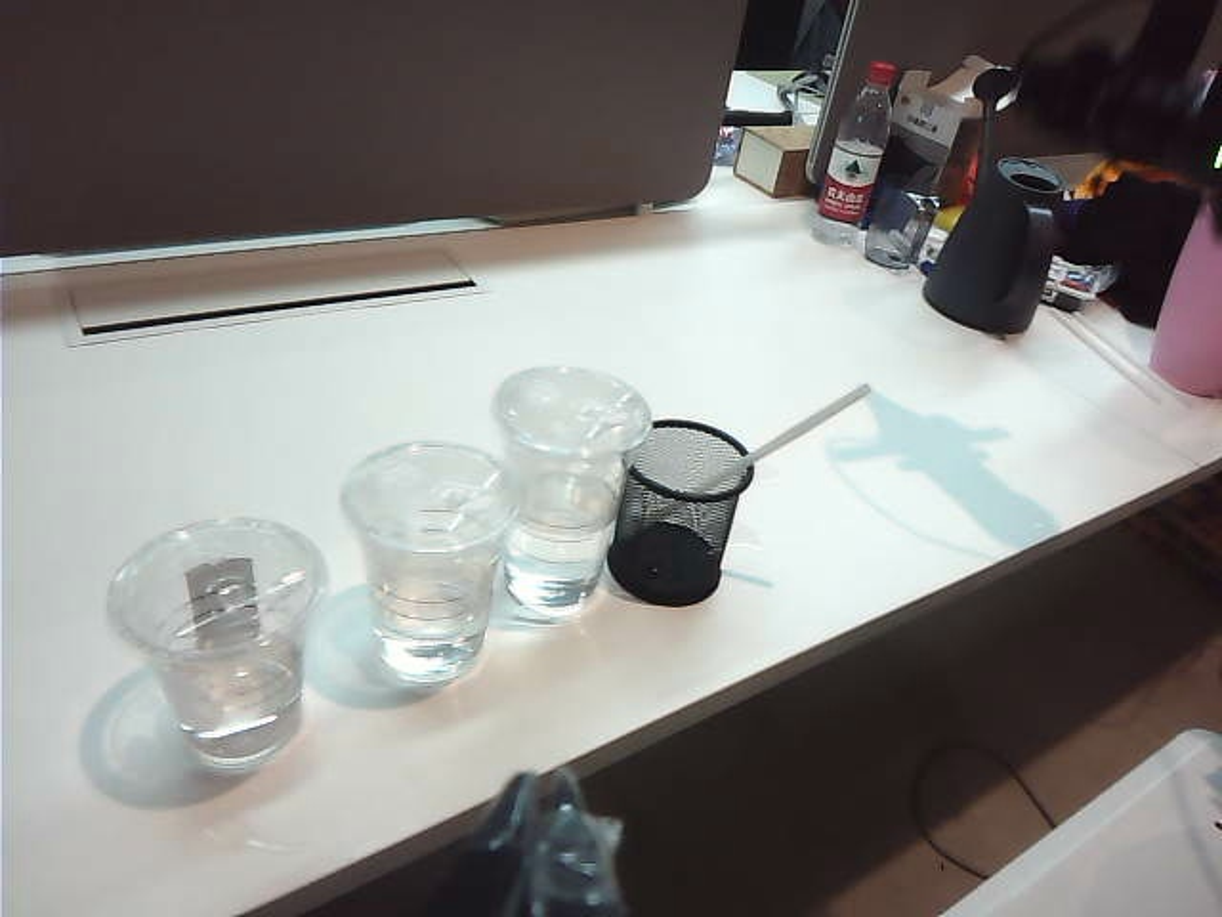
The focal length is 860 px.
Input: Would the bottle at (863, 132) need a longer hook than the medium cup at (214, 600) to pull it in to the camera? Format: JSON
Output: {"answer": "yes"}
Input: If this photo were turned upside down, would the medium cup show up to the right or left of the dark jug? Format: JSON
Output: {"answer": "right"}
Input: For the shortest reach from an image edge to the dark jug, should the arm enter from the left or right edge? Format: JSON
Output: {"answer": "right"}
Input: Which side edge of the image is the bottle at (863, 132) not close to, right or left? Format: JSON
Output: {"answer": "left"}
Input: If the arm drove the camera straight at either of the dark jug or the medium cup at the same speed, which would leave less time to stop before impact? Format: JSON
Output: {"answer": "the medium cup"}
Input: If the picture were mirrored top-to-bottom, would the dark jug then sit nearer the bottom edge than the bottle at (863, 132)? Format: JSON
Output: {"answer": "no"}
